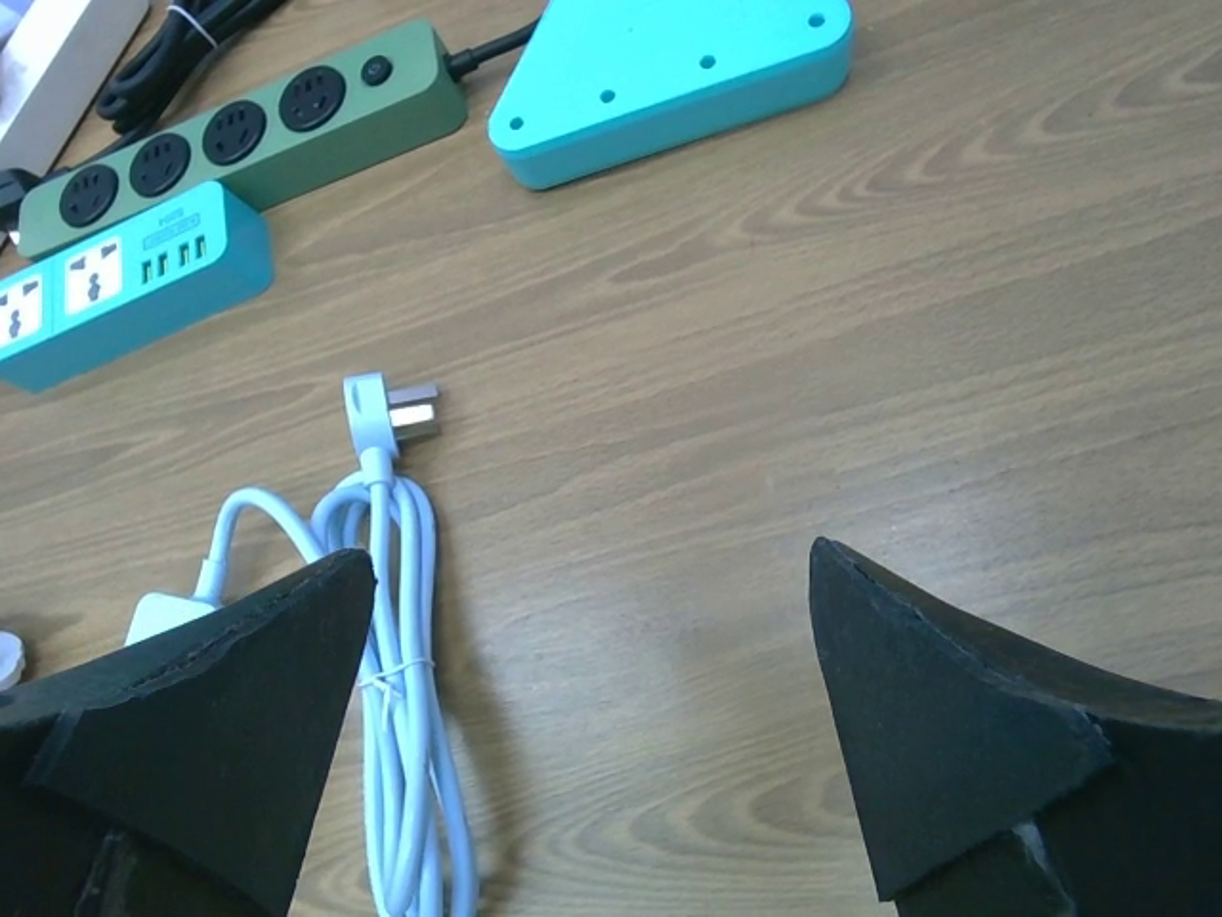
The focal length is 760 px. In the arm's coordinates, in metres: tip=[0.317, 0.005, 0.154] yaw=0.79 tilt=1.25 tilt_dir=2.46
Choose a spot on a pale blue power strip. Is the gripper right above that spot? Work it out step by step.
Pale blue power strip: pixel (167, 268)
Spot straight below the gripper: (709, 642)
Gap right in the picture ≈ -0.243 m
Gap up in the picture ≈ 0.181 m
Picture right, in the arm's axes = (cos(yaw), sin(yaw)) = (cos(0.79), sin(0.79)) = (0.704, 0.710)
Picture up, in the arm's axes = (-sin(yaw), cos(yaw)) = (-0.710, 0.704)
Move = gap right * picture right + gap up * picture up = -0.243 * (0.704, 0.710) + 0.181 * (-0.710, 0.704) = (-0.300, -0.045) m
Goal = tip + move = (0.317, 0.005) + (-0.300, -0.045) = (0.017, -0.040) m
Distance to move = sqrt((-0.300)^2 + (-0.045)^2) = 0.303 m
Lined up (within 0.02 m)? 0.303 >= 0.02, so no
